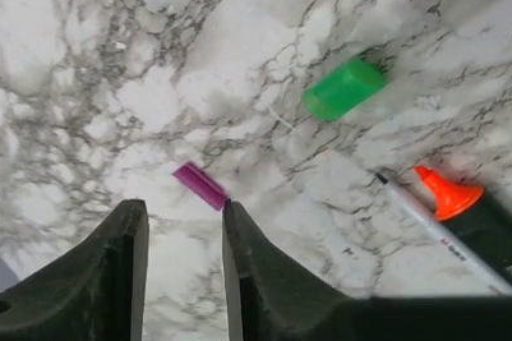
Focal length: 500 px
Operator: Along the gripper's pointing direction, how far is the fingertip plane from the orange-tipped marker located at (456, 198) in mm?
Robot: 50 mm
Operator: The gripper needs to line up with the orange-tipped marker located at (456, 198); what side-to-side move does that take in mm?
Robot: right: 124 mm
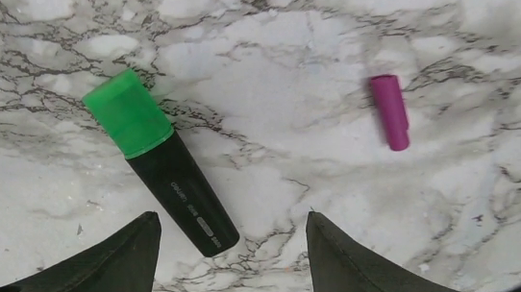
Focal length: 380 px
Operator: Along the gripper's pointing direction, how far is the fingertip plane from the magenta cap in mm?
Robot: 66 mm
Operator: The gripper needs to line up with the magenta cap; what side-to-side move does that take in mm?
Robot: right: 71 mm
